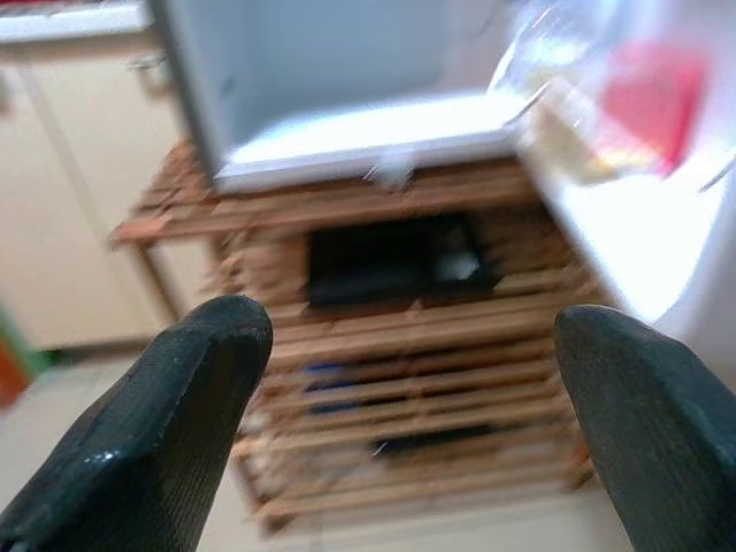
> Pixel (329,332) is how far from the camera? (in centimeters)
57.6
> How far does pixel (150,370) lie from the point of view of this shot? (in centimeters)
6.6
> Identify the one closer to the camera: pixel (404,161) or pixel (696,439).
pixel (696,439)
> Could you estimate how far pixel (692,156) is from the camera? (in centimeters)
26.5
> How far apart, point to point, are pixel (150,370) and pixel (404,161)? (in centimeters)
44.2
